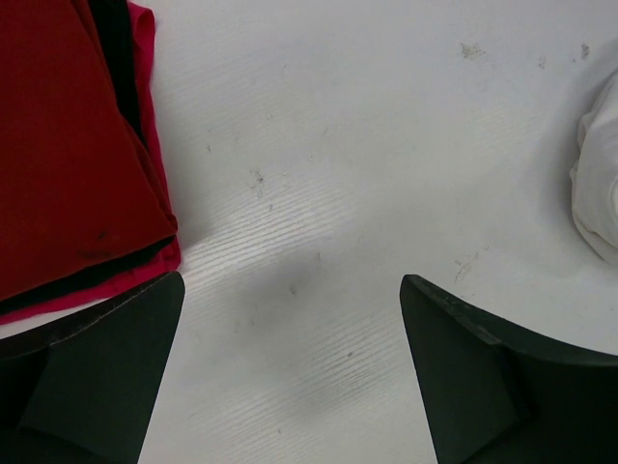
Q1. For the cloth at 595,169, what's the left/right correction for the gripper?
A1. Around 20 centimetres to the right.

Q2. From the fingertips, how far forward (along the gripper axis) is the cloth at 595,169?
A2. Still 11 centimetres.

